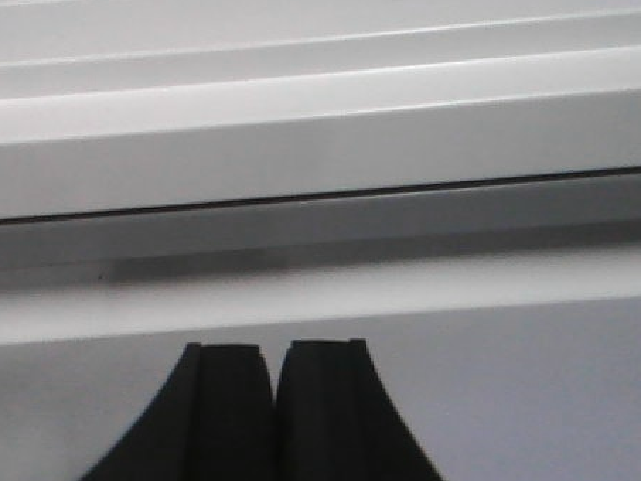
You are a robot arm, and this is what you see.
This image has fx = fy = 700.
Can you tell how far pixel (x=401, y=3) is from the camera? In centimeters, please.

21.2

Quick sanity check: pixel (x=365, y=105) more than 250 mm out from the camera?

no

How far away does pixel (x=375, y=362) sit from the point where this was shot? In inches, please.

9.2

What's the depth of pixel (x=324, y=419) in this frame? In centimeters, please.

9.0

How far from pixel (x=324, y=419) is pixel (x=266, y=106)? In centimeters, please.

10.5

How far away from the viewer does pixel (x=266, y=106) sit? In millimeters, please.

177

